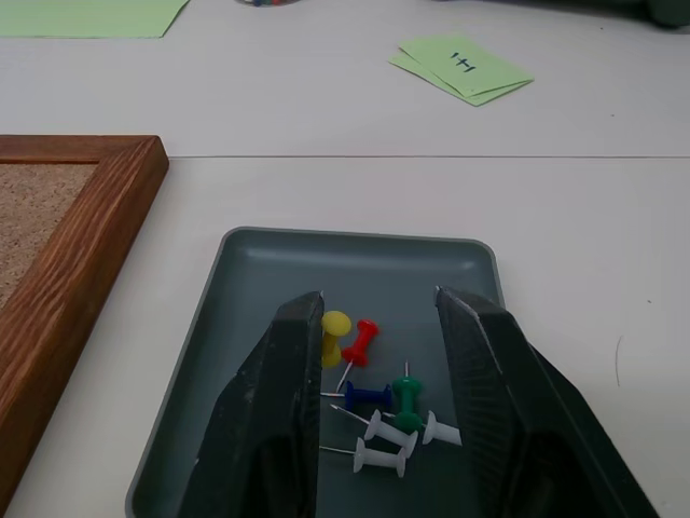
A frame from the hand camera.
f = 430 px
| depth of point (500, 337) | 3 in |
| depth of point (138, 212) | 6 in |
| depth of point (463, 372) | 3 in |
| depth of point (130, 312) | 5 in |
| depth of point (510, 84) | 10 in |
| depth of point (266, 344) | 3 in |
